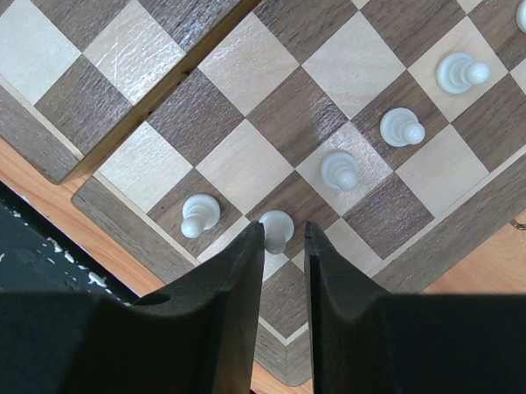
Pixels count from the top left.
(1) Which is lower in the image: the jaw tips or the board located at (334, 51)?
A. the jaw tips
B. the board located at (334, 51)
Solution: A.
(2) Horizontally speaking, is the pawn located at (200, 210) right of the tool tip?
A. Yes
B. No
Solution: B.
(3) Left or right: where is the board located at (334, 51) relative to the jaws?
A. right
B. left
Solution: A.
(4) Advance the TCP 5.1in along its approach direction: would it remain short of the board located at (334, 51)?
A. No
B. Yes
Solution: A.
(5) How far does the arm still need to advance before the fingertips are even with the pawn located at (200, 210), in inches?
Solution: 0.4in
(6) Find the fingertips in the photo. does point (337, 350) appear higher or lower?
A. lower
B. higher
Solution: A.
